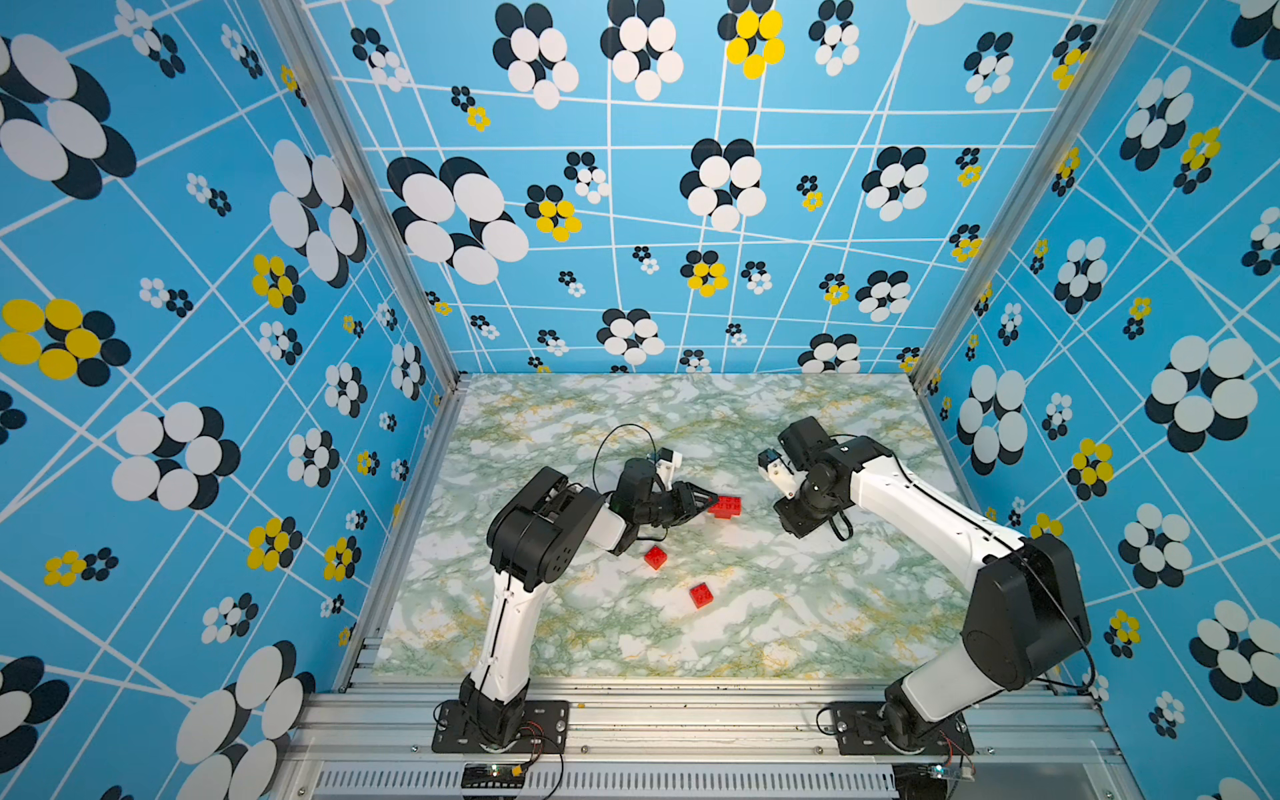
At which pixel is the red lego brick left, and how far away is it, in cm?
(656, 557), 91.3 cm
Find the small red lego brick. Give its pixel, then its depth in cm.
(702, 597), 86.3 cm
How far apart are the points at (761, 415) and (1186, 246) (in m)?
0.713
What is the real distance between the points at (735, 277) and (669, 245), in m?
0.164
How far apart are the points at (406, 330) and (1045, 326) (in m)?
1.252
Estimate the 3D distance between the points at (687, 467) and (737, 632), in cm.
35.0
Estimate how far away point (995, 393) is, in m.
1.007
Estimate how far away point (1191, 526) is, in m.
0.636
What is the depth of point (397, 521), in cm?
103.4
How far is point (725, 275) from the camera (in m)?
1.062
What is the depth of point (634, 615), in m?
0.865
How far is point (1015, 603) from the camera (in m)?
0.435
